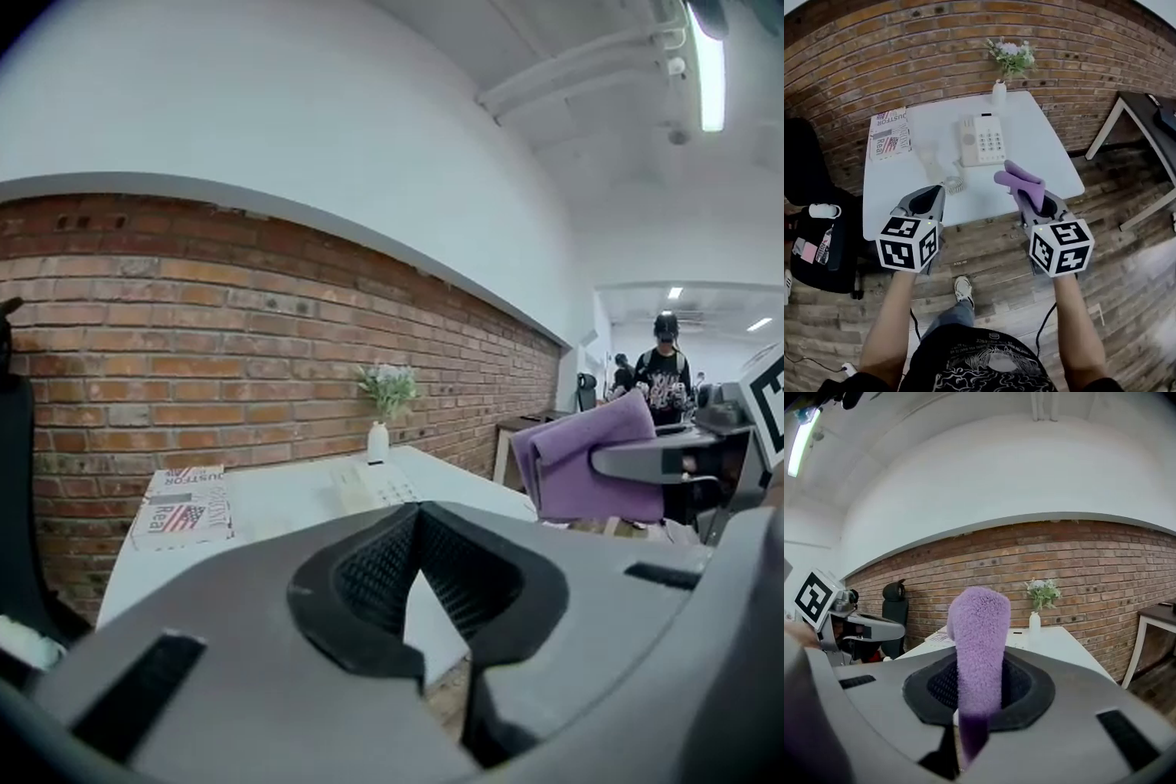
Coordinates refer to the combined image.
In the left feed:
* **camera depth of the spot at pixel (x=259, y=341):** 22 in
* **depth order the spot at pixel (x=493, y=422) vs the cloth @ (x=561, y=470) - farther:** the spot at pixel (x=493, y=422)
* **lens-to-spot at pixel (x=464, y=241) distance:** 31 in
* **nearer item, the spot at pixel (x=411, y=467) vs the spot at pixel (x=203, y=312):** the spot at pixel (x=203, y=312)
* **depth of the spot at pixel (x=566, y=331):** 68 in
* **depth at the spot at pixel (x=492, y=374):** 49 in
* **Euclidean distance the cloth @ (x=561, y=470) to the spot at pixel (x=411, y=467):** 22 in
